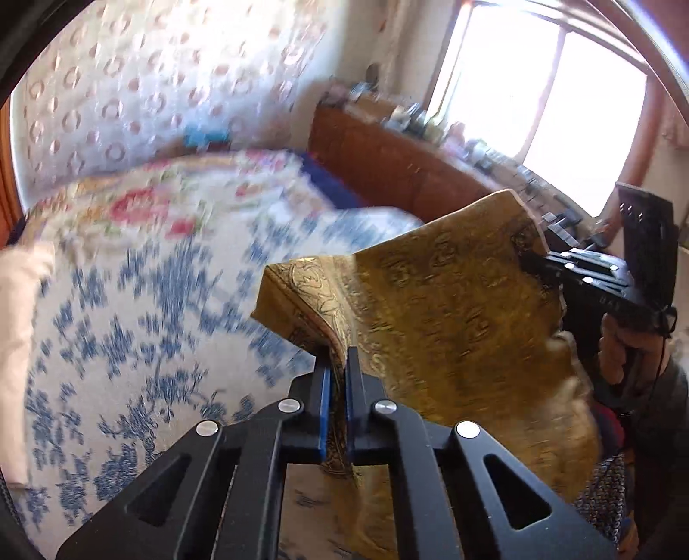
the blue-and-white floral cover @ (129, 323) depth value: 174 millimetres
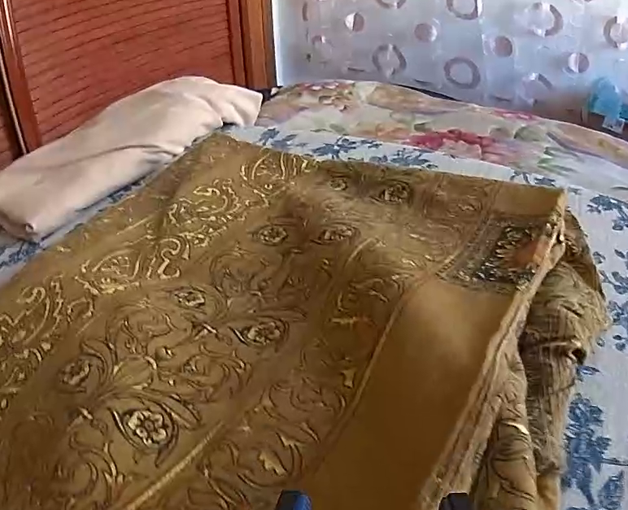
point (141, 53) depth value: 1098 millimetres
